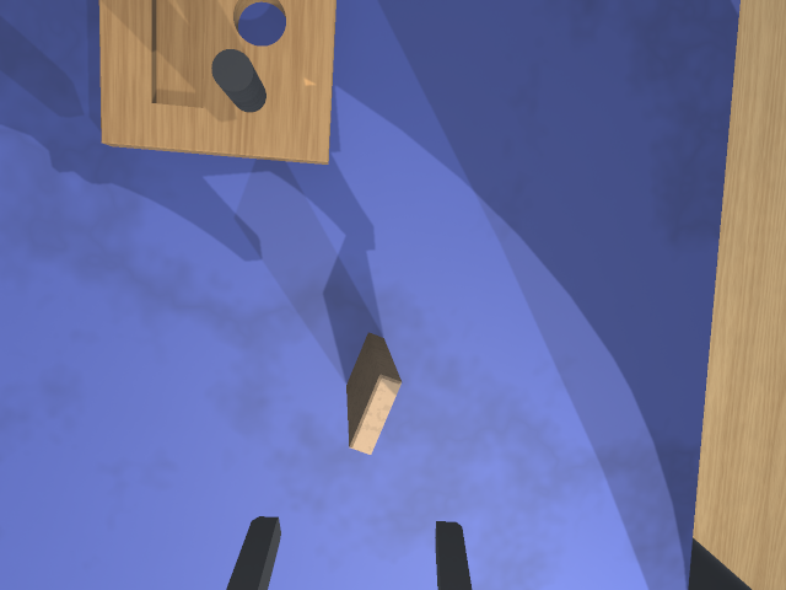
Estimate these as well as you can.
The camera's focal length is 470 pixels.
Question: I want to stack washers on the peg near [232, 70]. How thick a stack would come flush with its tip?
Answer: 2.7 centimeters

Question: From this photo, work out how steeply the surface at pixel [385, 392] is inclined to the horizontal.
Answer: 0 deg

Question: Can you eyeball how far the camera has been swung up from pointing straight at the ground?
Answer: 10 deg

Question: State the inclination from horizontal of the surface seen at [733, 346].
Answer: 0 deg

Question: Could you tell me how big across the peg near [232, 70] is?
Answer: 1.3 centimeters

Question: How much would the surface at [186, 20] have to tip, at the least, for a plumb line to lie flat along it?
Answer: 90 deg

